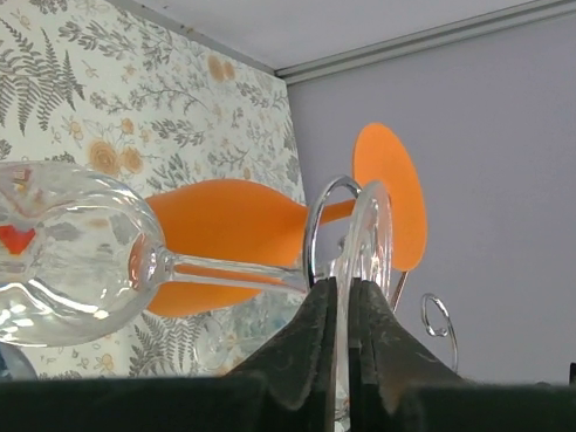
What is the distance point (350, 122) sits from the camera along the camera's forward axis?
0.98m

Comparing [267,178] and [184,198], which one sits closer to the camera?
[184,198]

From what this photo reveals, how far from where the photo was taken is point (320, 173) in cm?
101.1

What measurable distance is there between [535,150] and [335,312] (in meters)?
0.85

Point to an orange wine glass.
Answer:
(224, 230)

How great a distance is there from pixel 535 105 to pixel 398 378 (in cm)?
89.4

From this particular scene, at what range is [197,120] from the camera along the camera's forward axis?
70.9cm

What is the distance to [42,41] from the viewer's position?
1.657 feet

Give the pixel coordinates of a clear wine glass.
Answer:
(11,247)

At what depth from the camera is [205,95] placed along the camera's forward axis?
739mm

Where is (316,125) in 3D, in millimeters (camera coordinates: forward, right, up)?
(1009, 60, 179)

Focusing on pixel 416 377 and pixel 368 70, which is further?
pixel 368 70

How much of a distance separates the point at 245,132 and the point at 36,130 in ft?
1.24

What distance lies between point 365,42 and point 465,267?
0.45m

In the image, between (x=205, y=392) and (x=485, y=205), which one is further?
(x=485, y=205)

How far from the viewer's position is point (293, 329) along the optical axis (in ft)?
0.33

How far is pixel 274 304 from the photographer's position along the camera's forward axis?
2.686 feet

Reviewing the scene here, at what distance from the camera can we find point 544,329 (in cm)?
84.3

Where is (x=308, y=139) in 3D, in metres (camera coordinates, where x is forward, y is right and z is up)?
(1.018, 0.044, 0.152)
